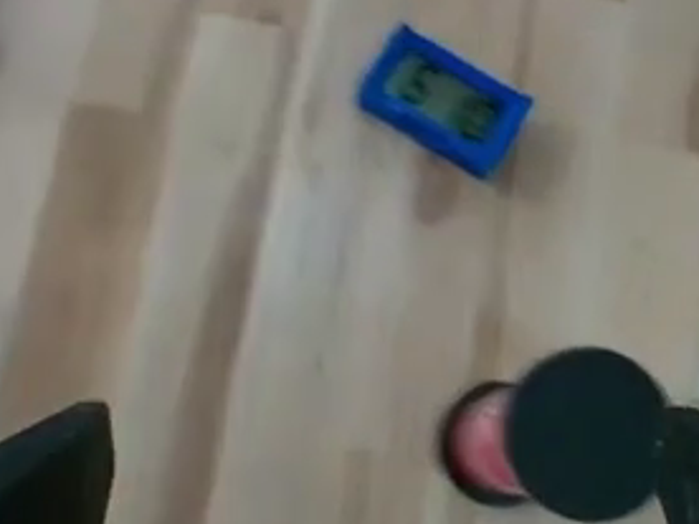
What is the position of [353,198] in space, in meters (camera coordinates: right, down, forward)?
(0.001, -0.025, 0.331)

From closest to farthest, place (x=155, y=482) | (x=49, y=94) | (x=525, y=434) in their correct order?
(x=525, y=434) < (x=155, y=482) < (x=49, y=94)

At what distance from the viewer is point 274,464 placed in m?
0.30

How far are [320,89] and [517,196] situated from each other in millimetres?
91

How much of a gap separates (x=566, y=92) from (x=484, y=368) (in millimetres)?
122

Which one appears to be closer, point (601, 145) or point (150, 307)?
point (150, 307)

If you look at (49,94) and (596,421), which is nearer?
(596,421)

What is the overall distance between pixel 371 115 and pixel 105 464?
25.5 cm

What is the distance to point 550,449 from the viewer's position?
0.21 metres

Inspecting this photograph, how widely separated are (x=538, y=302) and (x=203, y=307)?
131 millimetres

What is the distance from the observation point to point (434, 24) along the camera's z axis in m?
0.35

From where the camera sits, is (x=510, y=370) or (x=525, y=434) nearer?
(x=525, y=434)

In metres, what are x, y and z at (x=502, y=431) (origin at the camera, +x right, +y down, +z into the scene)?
(0.040, 0.045, 0.217)

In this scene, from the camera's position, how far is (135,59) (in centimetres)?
33.8

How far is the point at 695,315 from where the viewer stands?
331 millimetres

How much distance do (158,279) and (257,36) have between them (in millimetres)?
111

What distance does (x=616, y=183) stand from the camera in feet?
1.12

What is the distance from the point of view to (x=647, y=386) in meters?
0.22

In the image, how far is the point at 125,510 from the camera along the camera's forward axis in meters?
0.29

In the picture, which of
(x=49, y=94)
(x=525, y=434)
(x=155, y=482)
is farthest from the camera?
(x=49, y=94)

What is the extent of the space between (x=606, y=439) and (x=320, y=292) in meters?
0.14

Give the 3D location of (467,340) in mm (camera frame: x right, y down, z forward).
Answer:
(45, 31, 320)

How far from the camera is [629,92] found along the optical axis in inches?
13.91
